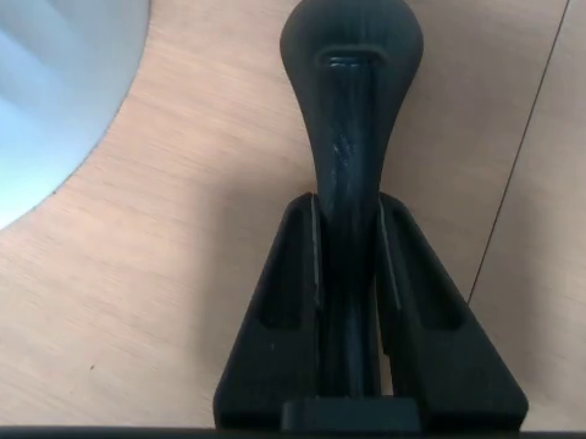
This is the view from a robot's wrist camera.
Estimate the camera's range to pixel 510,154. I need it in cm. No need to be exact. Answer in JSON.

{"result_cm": 13}

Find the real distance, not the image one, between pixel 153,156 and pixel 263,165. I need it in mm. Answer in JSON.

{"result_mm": 42}

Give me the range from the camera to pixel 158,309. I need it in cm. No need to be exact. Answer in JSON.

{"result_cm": 14}

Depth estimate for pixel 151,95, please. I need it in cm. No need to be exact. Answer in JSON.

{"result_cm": 15}

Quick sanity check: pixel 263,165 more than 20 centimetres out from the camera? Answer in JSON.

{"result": false}

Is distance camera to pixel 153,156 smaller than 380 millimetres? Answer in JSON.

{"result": true}

